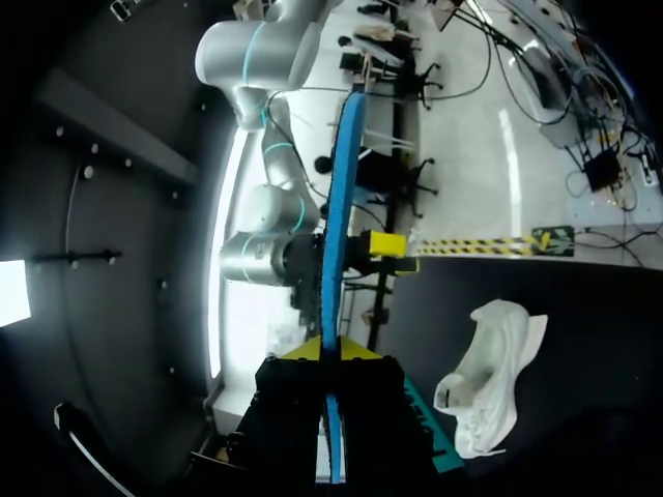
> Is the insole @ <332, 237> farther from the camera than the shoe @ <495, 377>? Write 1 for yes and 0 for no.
0
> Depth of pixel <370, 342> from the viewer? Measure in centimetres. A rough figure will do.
322 centimetres.
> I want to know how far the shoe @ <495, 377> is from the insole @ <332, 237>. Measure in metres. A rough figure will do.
0.28 metres.
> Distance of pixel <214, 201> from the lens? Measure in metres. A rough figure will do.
2.69 metres.
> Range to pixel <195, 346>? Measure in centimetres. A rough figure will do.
274 centimetres.
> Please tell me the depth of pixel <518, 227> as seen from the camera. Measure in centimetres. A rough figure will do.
91 centimetres.
